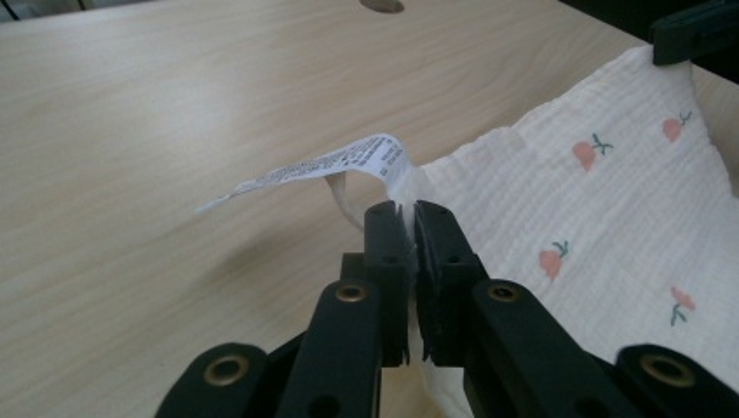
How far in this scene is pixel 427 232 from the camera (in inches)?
3.51

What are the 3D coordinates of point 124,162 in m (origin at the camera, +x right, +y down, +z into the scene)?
(-0.133, -0.025, 0.205)

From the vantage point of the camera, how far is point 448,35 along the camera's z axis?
376 millimetres

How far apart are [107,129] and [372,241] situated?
0.210m

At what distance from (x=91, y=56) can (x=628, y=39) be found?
559mm

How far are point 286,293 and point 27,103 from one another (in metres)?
0.199

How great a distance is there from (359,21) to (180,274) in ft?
0.965

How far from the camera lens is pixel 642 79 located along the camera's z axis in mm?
235

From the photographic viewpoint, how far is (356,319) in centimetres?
6.4

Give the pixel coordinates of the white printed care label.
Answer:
(326, 166)

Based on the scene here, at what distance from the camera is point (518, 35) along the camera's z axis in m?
0.406

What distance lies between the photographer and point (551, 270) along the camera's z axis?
0.612 feet

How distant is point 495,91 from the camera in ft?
1.051

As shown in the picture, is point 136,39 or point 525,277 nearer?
point 525,277

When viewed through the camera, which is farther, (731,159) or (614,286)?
(731,159)

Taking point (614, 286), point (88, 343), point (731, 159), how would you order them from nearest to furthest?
point (88, 343) → point (614, 286) → point (731, 159)

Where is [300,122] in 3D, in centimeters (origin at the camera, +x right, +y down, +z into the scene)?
(-4.5, -5.7, 25.1)

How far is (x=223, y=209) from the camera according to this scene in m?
0.196
